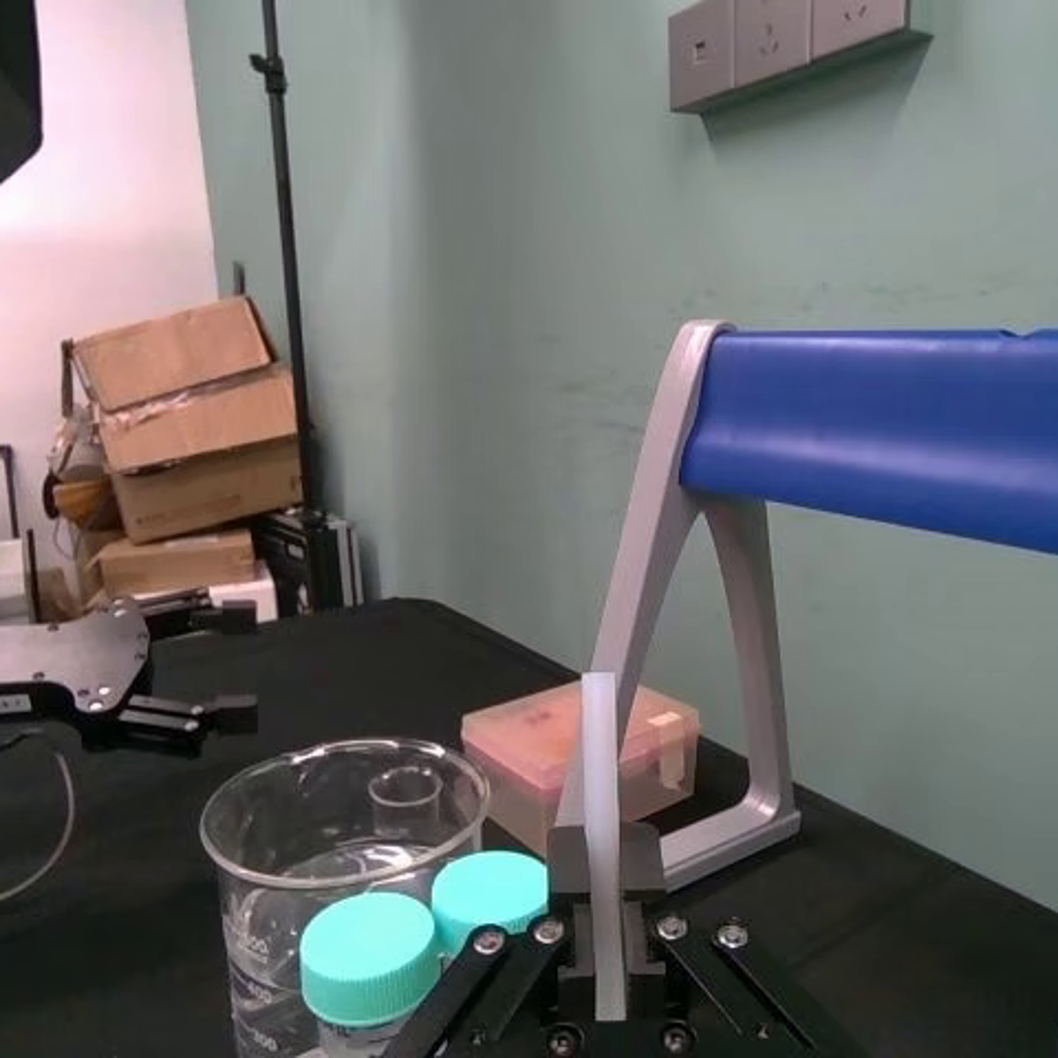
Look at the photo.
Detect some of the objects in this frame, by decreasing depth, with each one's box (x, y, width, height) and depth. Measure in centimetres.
- cardboard box: [68, 298, 234, 244], 177.6 cm
- cardboard box: [93, 529, 163, 68], 176.6 cm
- black light stand: [249, 0, 68, 520], 106.0 cm
- grey wall socket: [668, 0, 264, 112], 79.1 cm
- pink plastic box: [463, 681, 238, 174], 46.7 cm
- glass beaker: [201, 738, 288, 320], 32.0 cm

